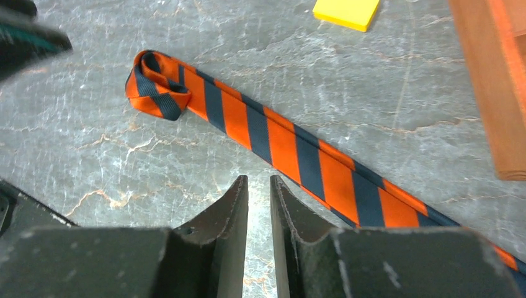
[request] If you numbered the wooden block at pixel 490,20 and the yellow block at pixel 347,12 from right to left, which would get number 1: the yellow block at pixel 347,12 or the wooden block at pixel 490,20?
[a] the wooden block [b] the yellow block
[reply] a
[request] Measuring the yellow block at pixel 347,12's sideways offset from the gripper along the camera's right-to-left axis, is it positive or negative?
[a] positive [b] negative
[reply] b
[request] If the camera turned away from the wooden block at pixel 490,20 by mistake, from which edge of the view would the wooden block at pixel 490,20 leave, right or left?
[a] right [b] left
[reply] a
